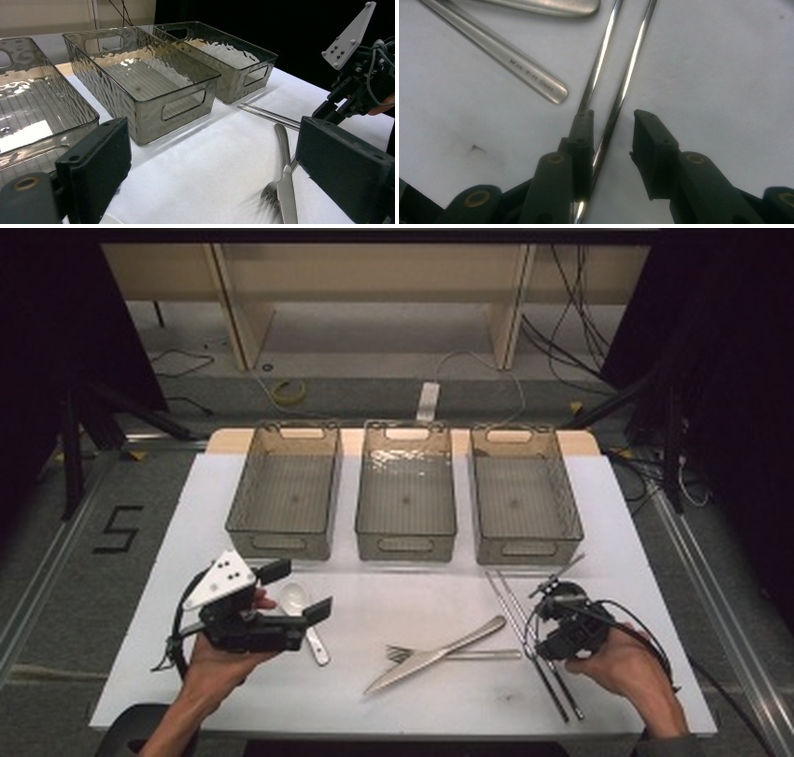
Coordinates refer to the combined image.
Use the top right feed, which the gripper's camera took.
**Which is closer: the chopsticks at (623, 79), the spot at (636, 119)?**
The spot at (636, 119)

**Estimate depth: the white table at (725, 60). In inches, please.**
About 4.8 in

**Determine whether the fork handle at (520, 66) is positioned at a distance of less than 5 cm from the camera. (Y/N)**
N

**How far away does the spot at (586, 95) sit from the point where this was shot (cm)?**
About 12.4 cm

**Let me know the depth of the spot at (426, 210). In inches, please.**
About 5.1 in

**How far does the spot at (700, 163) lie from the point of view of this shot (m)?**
About 0.066 m

